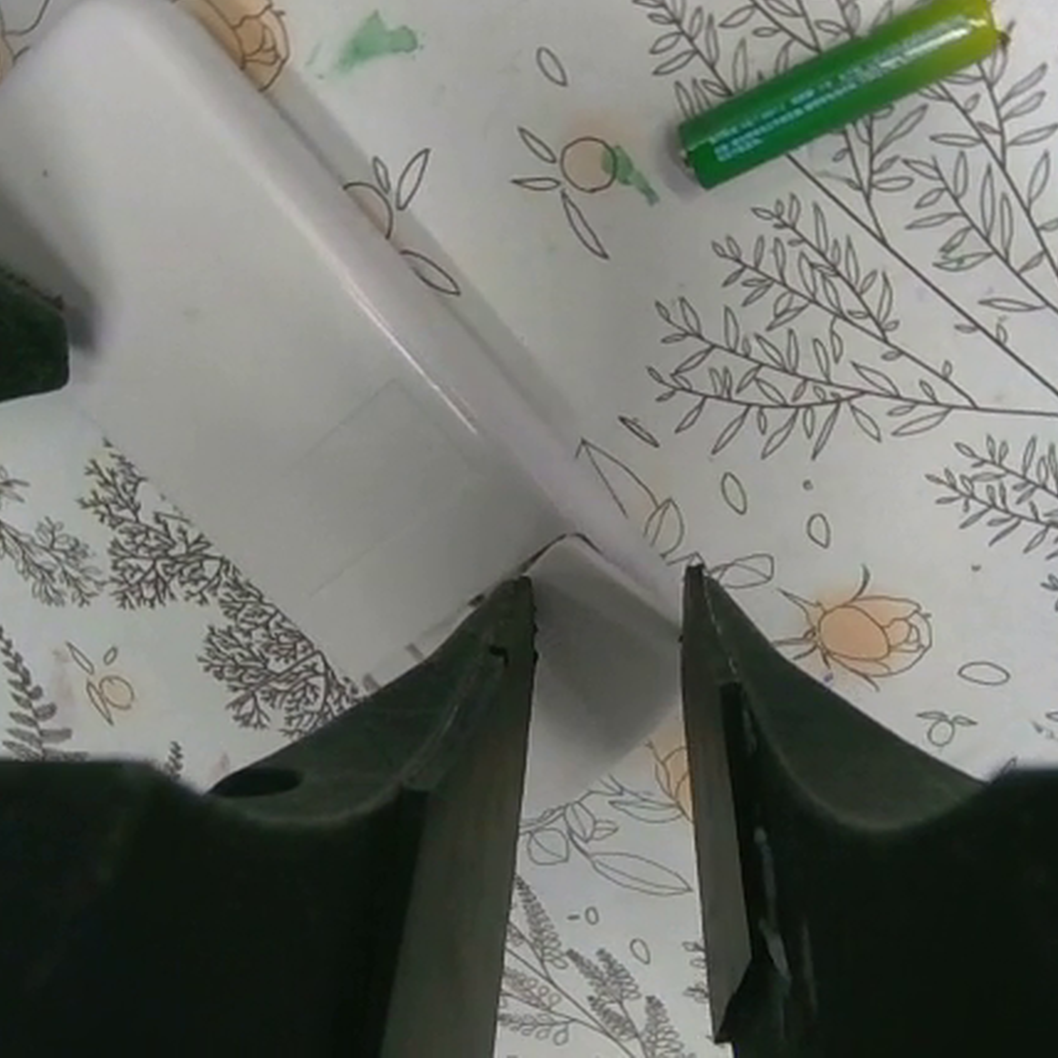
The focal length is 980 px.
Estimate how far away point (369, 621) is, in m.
0.158
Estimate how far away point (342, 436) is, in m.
0.146
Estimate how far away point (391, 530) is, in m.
0.151
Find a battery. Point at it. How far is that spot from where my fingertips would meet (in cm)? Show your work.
Where the fingertips would meet: pixel (607, 600), depth ≈ 14.9 cm
Battery: pixel (930, 43), depth ≈ 12.5 cm
Ahead = object depth − fingertip depth = 12.5 − 14.9 = -2.4 cm
Right of the fingertips ≈ 4.2 cm
Down from the fingertips ≈ -7.5 cm
Straight-line distance = √(ahead² + right² + down²) = √((-2.4)² + 4.2² + (-7.5)²) = 8.9 cm
